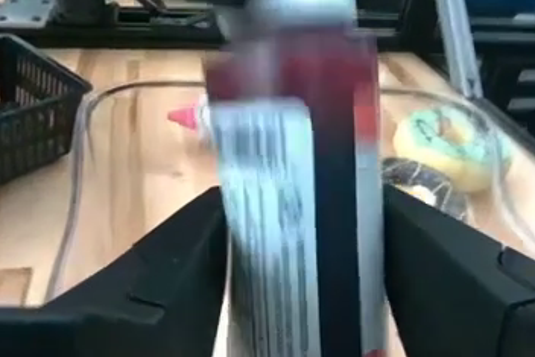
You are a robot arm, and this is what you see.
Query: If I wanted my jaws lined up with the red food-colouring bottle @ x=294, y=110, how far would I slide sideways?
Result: 0.4cm left
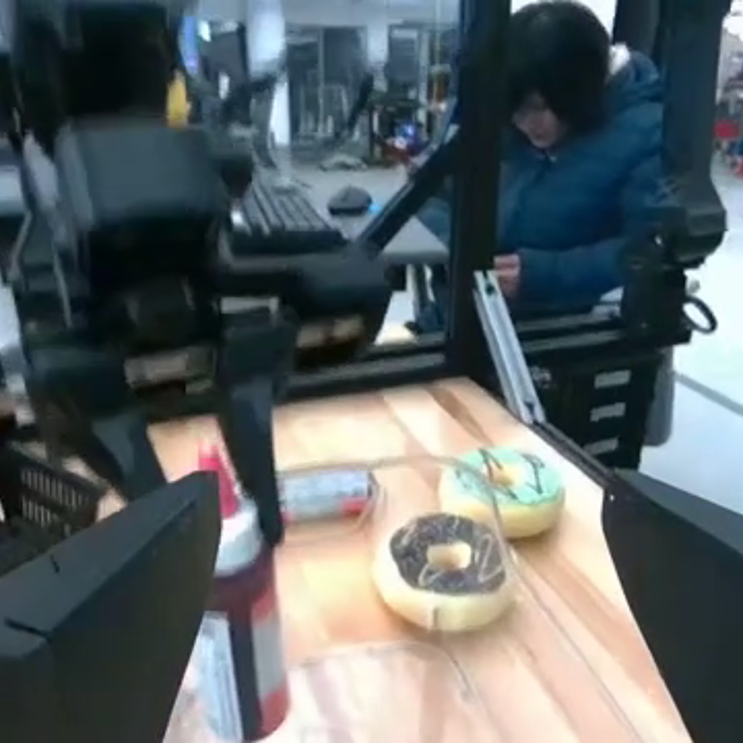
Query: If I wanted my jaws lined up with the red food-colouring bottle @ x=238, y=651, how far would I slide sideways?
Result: 5.1cm left
